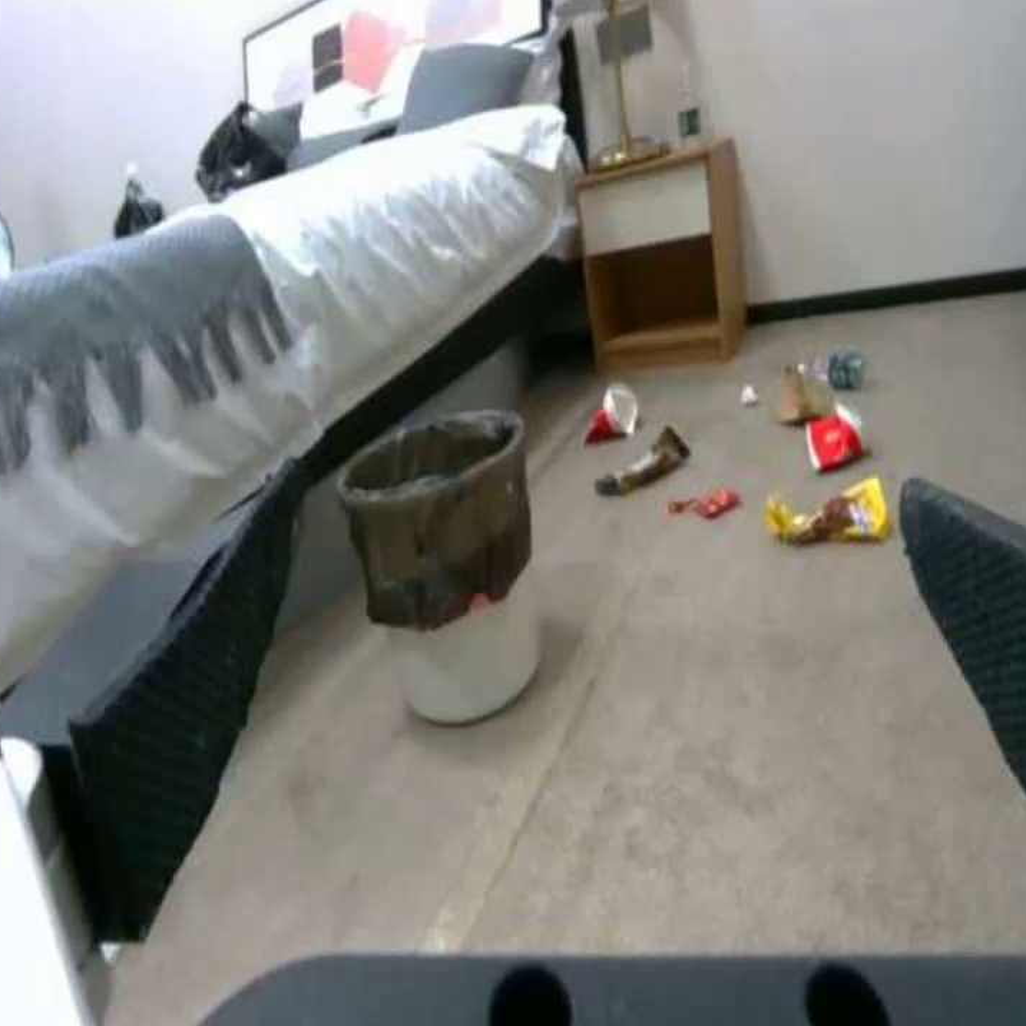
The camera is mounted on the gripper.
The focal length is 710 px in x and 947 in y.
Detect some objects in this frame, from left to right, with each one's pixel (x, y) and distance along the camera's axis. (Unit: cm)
- black plastic bag: [138, 212], 305.2 cm
- black plastic bag: [250, 146], 210.8 cm
- gray pillow: [314, 151], 217.2 cm
- black plastic bag: [439, 512], 82.1 cm
- white trash can: [439, 515], 82.1 cm
- gray pillow: [450, 83], 195.1 cm
- red candy wrapper: [618, 417], 164.1 cm
- wooden nightstand: [664, 262], 215.1 cm
- clear plastic bottle: [689, 112], 191.5 cm
- red candy wrapper: [720, 502], 124.5 cm
- red candy wrapper: [836, 440], 129.4 cm
- yellow snack wrapper: [860, 513], 106.8 cm

